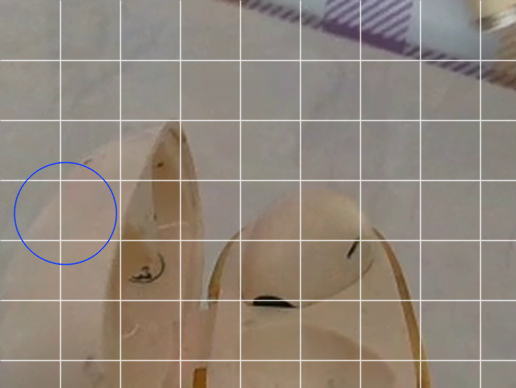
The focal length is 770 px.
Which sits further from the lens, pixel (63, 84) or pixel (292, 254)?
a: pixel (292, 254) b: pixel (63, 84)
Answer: b
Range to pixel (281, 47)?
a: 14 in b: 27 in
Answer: b
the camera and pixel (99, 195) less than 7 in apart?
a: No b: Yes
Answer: b
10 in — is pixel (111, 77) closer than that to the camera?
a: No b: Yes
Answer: a
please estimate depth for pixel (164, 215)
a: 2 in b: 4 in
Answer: b
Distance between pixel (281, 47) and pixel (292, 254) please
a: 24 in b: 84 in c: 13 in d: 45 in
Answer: a
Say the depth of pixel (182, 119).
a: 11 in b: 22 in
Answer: b
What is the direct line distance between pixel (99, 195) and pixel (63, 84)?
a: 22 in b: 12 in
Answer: a
